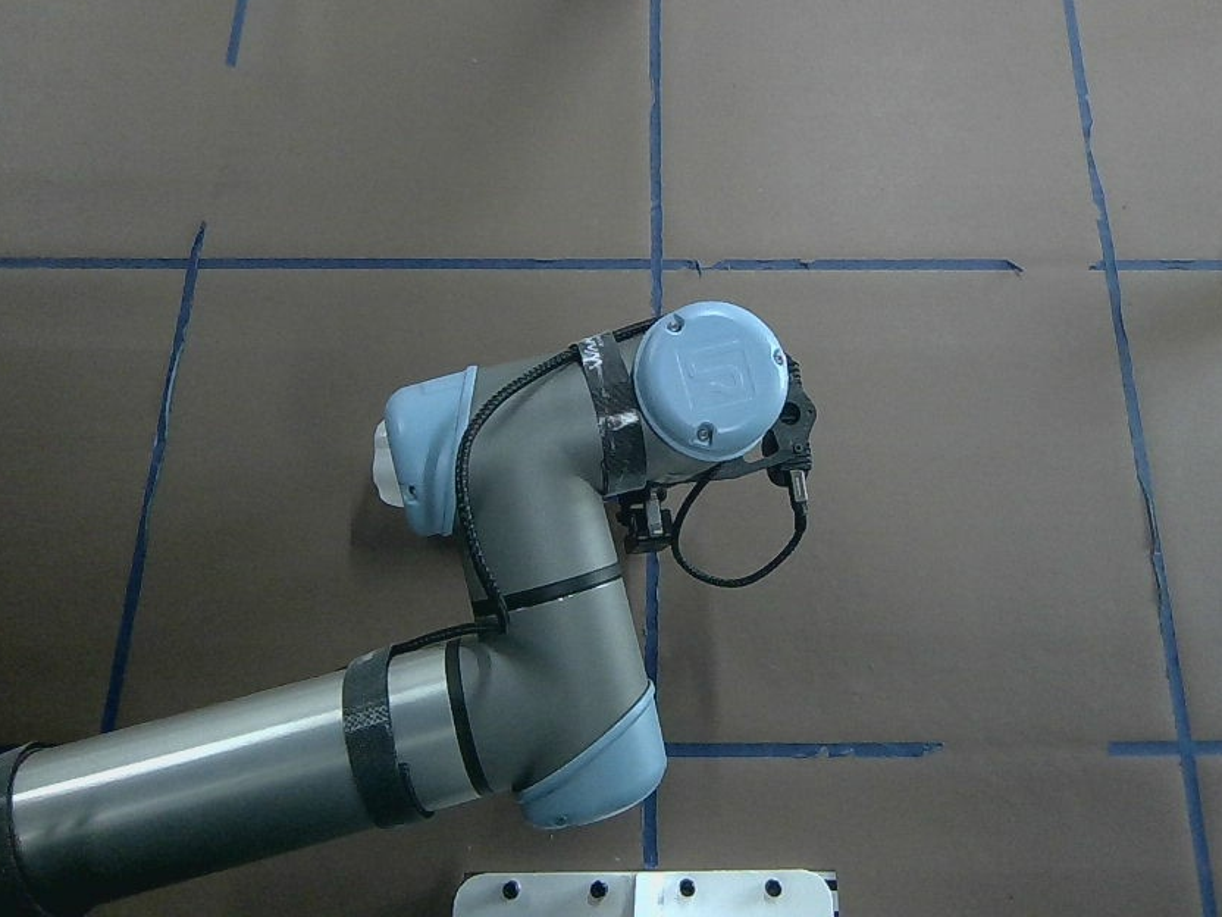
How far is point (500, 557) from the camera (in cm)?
48.1
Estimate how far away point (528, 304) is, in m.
0.89
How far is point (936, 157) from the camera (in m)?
0.94
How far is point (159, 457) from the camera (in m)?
0.83
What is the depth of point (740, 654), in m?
0.78
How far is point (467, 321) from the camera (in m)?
0.88
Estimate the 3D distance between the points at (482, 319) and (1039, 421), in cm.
47.7
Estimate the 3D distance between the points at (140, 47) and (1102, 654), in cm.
100.6
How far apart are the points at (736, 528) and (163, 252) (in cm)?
55.2
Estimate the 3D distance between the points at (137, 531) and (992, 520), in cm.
68.0
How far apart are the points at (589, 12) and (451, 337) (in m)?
0.36
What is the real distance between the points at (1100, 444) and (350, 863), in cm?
65.8
